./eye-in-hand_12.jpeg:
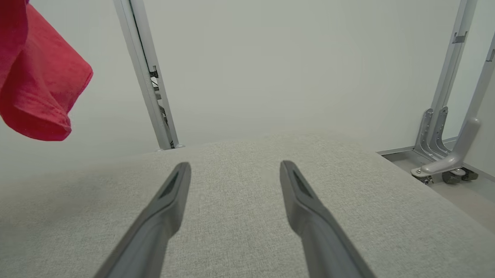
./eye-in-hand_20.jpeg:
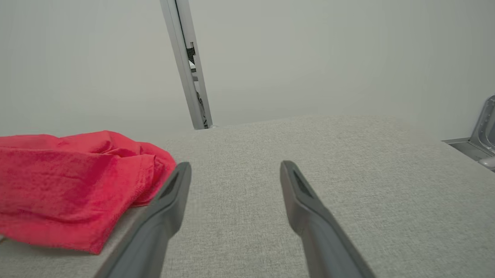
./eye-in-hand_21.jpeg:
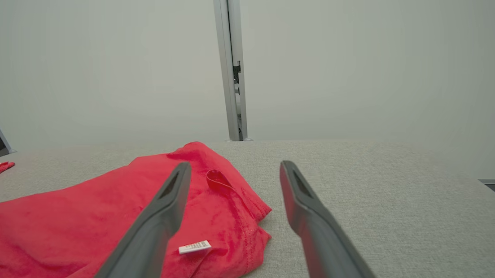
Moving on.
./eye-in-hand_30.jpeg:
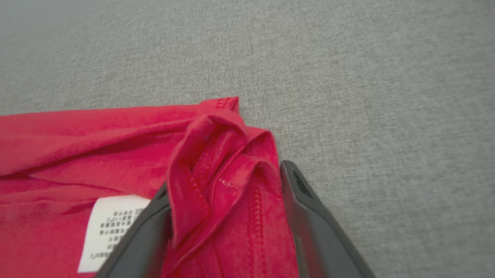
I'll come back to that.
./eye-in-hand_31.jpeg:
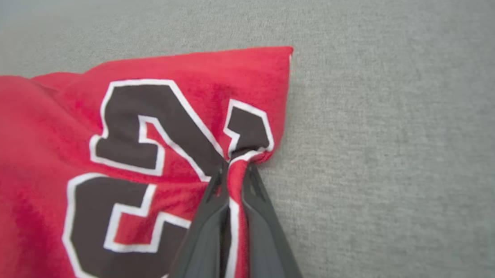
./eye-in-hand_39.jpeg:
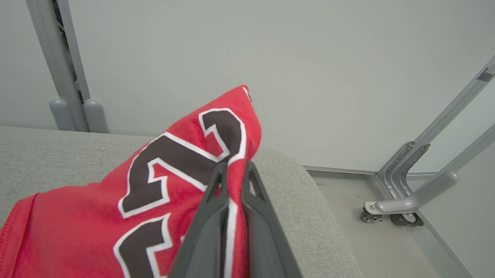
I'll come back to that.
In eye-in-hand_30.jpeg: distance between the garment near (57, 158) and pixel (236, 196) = 10 centimeters
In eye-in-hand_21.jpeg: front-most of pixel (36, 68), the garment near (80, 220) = the garment near (80, 220)
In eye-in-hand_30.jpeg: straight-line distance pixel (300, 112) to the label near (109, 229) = 10 centimeters
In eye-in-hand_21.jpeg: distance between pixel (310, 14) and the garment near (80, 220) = 69 centimeters
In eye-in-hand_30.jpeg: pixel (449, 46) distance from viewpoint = 12 centimeters
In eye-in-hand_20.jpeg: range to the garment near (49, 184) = 19 centimeters
